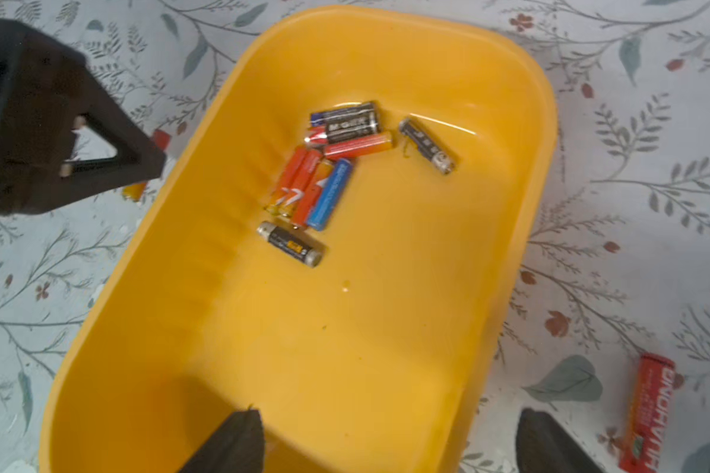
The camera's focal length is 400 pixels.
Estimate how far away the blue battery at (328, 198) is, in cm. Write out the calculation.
Real span ≈ 4.4 cm
Edges: (314, 228), (347, 159)
Span in the image = √((347 − 314)² + (228 − 159)²) = 76 px
Distance = focal length × real span ÷ span in the image = 400 × 4.4 ÷ 76 = 23.2 cm
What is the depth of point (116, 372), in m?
0.188
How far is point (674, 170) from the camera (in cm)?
21.3
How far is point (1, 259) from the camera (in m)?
0.287
